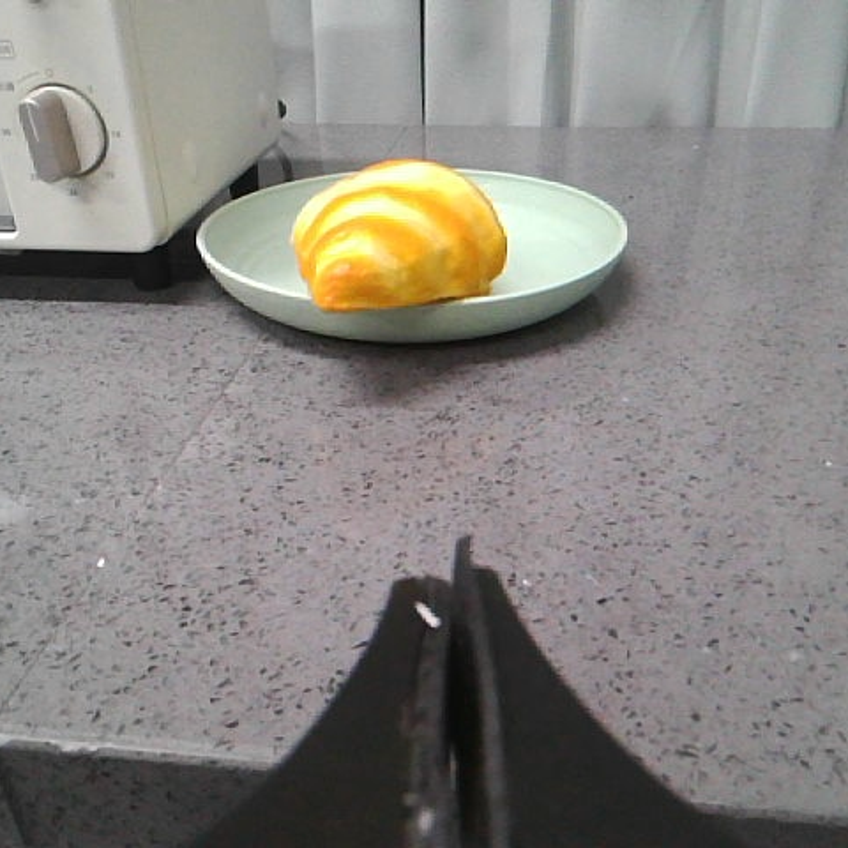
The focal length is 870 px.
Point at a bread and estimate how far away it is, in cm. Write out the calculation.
Pixel: (403, 234)
Opposite edges: (295, 250), (497, 217)
Size in pixels = sqrt((497 - 295)**2 + (250 - 217)**2) = 205 px
Real size ~ 7.7 cm
Depth = focal length * real size / size in pixels = 870 * 7.7 / 205 = 32.7 cm
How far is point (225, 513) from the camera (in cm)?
25.6
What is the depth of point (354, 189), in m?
0.321
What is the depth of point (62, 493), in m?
0.266
